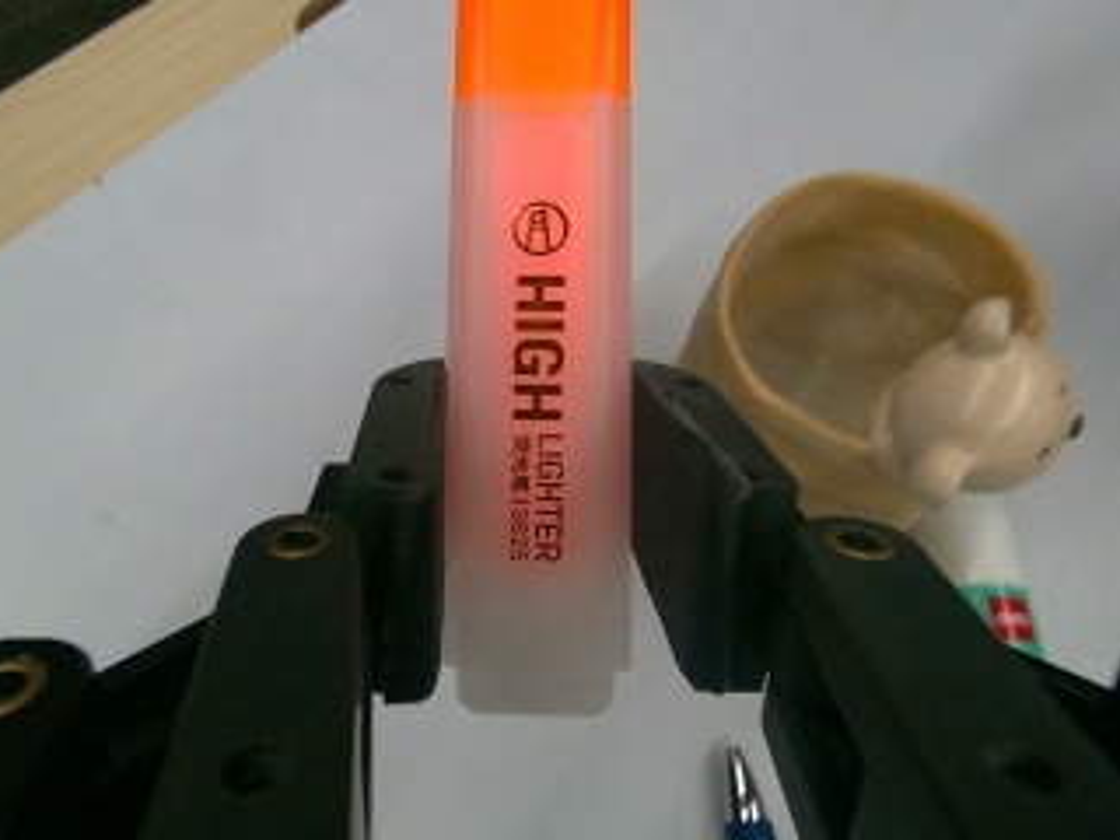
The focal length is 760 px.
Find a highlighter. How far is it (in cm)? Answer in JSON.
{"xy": [540, 141], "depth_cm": 9.1}
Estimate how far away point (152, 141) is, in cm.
28.6
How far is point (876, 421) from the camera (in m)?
0.139
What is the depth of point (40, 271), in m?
0.257
